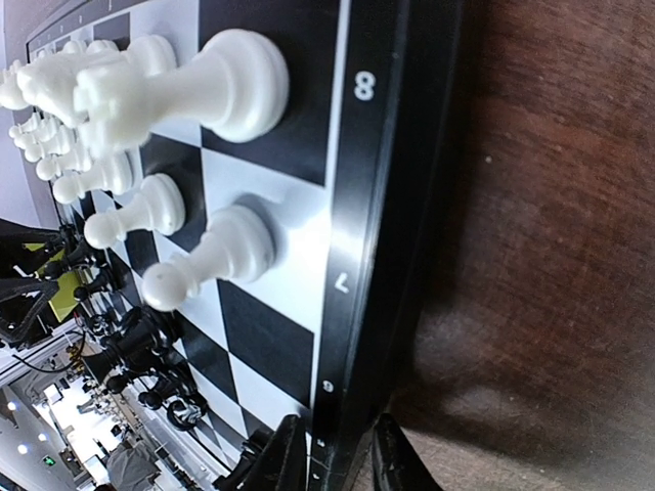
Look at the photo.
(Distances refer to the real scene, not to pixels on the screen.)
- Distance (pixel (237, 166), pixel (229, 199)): 0.008 m
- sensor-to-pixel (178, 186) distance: 0.079 m
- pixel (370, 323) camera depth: 0.060 m
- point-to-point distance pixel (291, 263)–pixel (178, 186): 0.038 m
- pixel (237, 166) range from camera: 0.062 m
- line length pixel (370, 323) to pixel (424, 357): 0.025 m
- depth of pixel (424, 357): 0.077 m
